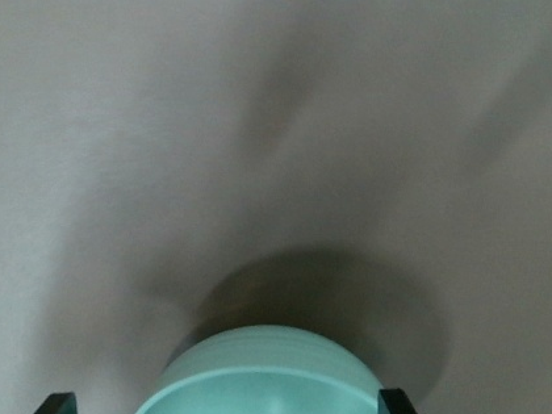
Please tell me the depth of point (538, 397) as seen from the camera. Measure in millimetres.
approximately 284 millimetres
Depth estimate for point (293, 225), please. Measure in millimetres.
approximately 236 millimetres
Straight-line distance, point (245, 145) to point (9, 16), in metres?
approximately 0.105 metres
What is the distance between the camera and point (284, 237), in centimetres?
approximately 23.9 centimetres
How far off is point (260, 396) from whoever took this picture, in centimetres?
approximately 27.4 centimetres
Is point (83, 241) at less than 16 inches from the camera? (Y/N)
Y
